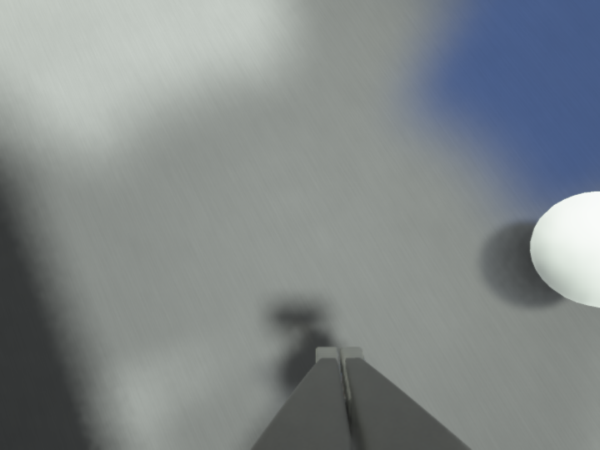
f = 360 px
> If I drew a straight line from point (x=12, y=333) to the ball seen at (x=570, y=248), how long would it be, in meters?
Approximately 0.284 meters.
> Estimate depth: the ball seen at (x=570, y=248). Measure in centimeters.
16.4 centimeters, roughly.
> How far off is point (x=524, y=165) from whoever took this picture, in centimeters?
I'd say 22.0 centimeters.
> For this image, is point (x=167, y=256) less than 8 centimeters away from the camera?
No.
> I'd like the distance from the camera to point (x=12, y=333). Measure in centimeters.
Estimated at 19.4 centimeters.
